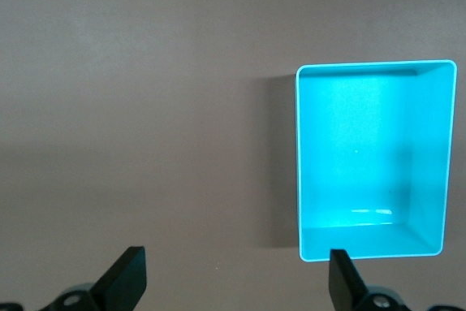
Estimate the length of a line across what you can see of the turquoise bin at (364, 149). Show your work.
Physical span: about 25.6 cm
Edge pixels: (297, 162), (450, 159)
Span in the image = sqrt((450 - 297)^2 + (162 - 159)^2) = 153 px
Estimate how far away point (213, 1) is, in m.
0.540
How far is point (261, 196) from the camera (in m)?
0.611
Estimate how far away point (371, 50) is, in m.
0.560
